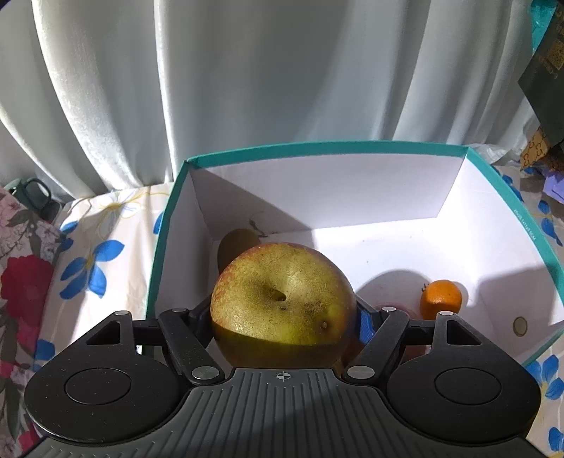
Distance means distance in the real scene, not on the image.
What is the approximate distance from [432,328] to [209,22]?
30.7 cm

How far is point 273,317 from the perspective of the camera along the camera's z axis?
0.311 ft

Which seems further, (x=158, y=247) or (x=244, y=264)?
(x=158, y=247)

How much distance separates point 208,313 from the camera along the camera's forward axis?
109mm

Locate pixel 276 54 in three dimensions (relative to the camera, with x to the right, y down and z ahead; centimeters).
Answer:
(-0.7, -20.8, 25.8)

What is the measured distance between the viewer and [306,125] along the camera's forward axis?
1.156 ft

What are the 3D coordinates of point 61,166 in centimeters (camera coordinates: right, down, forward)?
(-33.8, -10.2, 29.0)

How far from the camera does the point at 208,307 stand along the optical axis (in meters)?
0.11

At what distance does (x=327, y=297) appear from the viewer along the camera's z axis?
0.10 meters

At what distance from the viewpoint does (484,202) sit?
0.681ft

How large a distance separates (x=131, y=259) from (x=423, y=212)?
34.7 cm

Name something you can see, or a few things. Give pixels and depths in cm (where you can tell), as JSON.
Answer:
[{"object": "red blush", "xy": [228, 277], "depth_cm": 11.1}, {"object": "grey curtain", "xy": [247, 88], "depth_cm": 28.2}, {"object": "dark green-brown fruit", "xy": [236, 247]}, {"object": "teal box", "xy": [166, 243], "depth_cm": 15.5}, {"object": "dark green mug", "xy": [34, 197]}, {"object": "small orange", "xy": [441, 298], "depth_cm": 18.8}]

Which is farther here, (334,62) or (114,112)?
(334,62)

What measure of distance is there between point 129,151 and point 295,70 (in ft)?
0.78

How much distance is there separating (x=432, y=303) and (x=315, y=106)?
0.928 feet

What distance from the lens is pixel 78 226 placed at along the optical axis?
0.31 m

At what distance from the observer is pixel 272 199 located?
0.818 feet

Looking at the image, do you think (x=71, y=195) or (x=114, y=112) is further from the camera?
(x=71, y=195)
